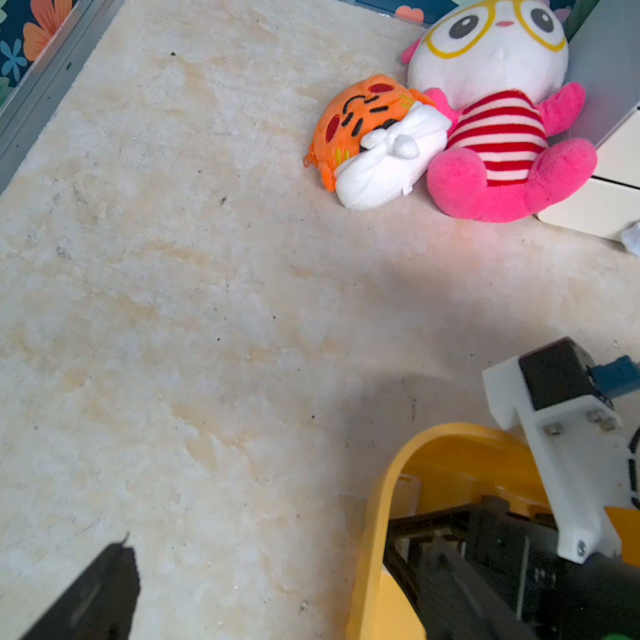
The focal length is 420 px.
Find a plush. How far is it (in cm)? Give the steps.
Pixel: (486, 64)
Endpoints: (478, 0), (521, 217)
Apparent span = sqrt((521 - 478)**2 + (217 - 0)**2) = 221 px
Physical span ~ 17.3 cm
Depth = focal length * physical span / apparent span = 420 * 17.3 / 221 = 32.9 cm
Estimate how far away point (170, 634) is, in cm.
24.1
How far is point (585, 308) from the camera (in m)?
0.345
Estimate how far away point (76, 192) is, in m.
0.344
